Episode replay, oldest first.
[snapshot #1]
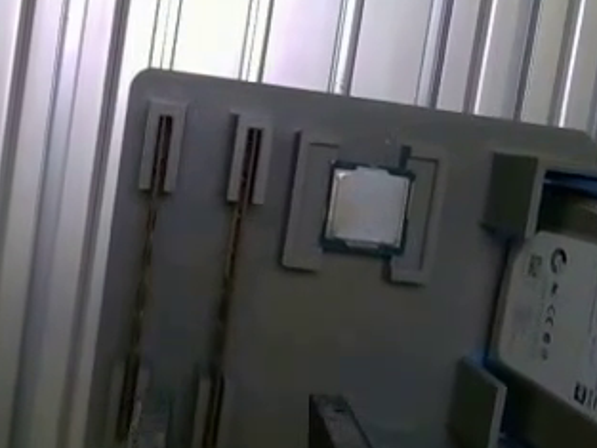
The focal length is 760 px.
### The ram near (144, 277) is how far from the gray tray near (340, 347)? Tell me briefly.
Best guess: 92 mm.

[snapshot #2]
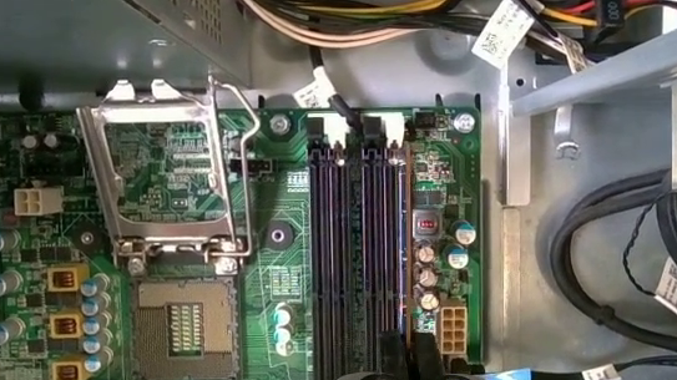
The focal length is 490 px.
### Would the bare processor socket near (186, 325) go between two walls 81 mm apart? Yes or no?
Yes

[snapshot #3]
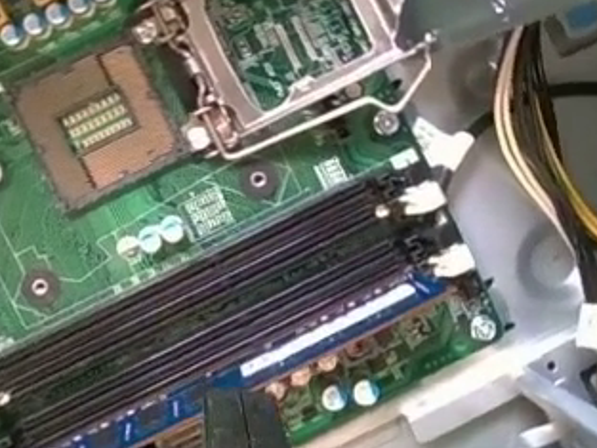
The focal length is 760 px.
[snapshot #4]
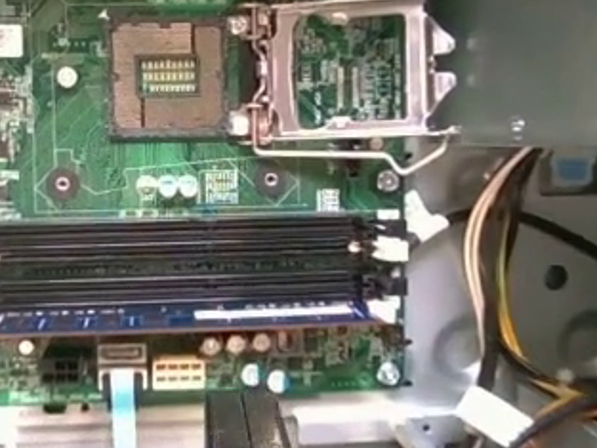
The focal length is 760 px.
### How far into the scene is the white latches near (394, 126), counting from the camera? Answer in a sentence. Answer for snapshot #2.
It's roughly 176 mm from the lens.

